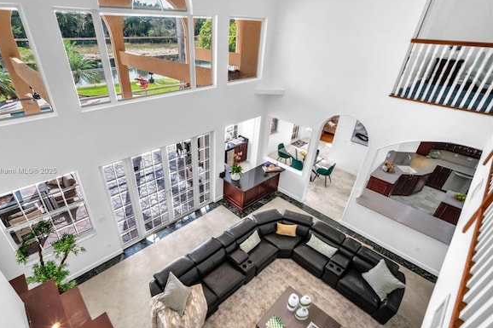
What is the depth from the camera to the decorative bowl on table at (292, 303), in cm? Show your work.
Opposite edges: (295, 293), (291, 311)
Actual size across the line of sight ≈ 34.6 cm
Size in the image = √((295 − 291)² + (311 − 293)²) = 18 px
Focal length ≈ 250 px
Depth = focal length × actual size ÷ size in the image = 250 × 34.6 ÷ 18 = 480.6 cm
